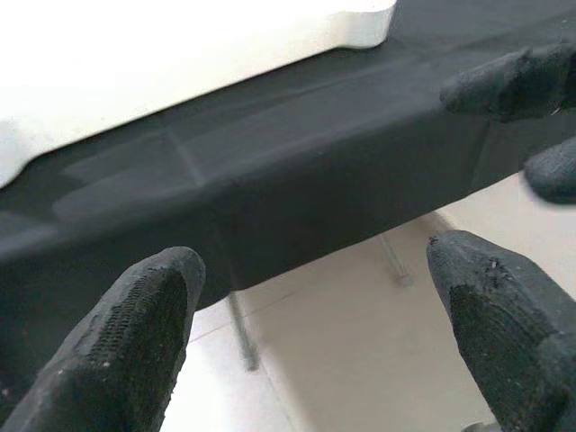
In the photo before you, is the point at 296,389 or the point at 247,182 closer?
the point at 247,182

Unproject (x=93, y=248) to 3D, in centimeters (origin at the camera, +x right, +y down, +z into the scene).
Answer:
(-10.3, 1.6, 18.9)

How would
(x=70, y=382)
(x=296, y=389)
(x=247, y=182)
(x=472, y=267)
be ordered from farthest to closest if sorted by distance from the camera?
(x=296, y=389), (x=247, y=182), (x=472, y=267), (x=70, y=382)

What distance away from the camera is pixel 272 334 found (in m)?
0.89

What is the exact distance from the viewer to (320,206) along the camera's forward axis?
0.23 meters

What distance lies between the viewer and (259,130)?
234 mm

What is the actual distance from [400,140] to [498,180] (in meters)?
0.11

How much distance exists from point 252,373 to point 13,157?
742 millimetres

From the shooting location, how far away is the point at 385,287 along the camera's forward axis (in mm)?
972

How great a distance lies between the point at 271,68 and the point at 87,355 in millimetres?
259

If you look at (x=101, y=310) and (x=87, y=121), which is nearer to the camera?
(x=101, y=310)

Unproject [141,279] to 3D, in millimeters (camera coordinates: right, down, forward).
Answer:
(-31, 13, 75)

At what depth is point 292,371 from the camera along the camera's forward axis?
0.83 metres

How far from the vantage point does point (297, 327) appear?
900mm

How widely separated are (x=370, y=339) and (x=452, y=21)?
2.376 feet

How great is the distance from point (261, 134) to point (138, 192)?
0.08 meters

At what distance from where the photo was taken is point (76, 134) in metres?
0.23

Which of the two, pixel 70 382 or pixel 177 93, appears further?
pixel 177 93

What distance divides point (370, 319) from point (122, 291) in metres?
0.90

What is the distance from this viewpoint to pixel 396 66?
28.2cm

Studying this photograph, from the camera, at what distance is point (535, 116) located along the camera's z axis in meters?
0.17

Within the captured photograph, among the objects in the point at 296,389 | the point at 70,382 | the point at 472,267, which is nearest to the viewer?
the point at 70,382

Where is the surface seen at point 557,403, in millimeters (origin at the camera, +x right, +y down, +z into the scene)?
(42, 29, 57)
